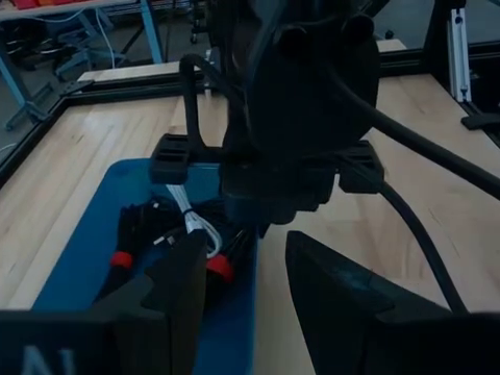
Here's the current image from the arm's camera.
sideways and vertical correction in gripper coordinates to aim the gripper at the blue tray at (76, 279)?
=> Left 14.9 centimeters, down 13.4 centimeters
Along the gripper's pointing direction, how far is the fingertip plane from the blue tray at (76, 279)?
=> ~17.7 centimeters
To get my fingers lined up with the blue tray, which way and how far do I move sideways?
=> Left 14.9 centimeters
